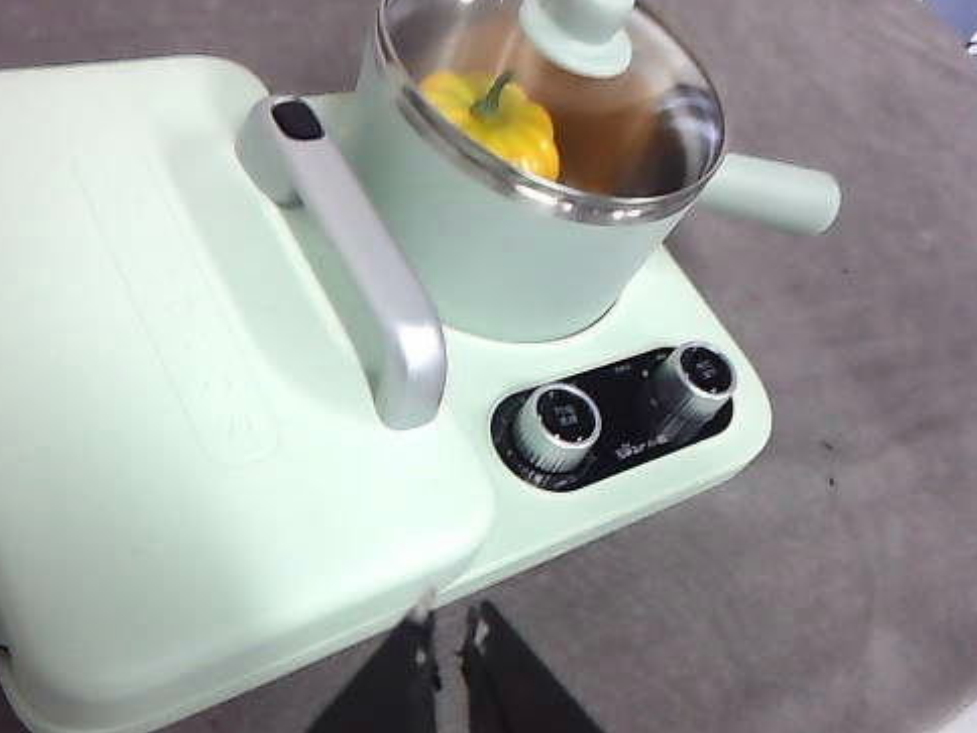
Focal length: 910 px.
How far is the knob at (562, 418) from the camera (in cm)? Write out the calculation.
True size ≈ 3.7 cm
Opposite edges: (533, 463), (581, 390)
Size in the image = √((581 - 533)² + (463 - 390)²) = 87 px
Distance from the camera = focal length · true size / size in the image = 910 · 3.7 / 87 = 38.7 cm
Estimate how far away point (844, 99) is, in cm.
74.9
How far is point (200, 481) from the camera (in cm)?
29.8
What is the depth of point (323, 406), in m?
0.326
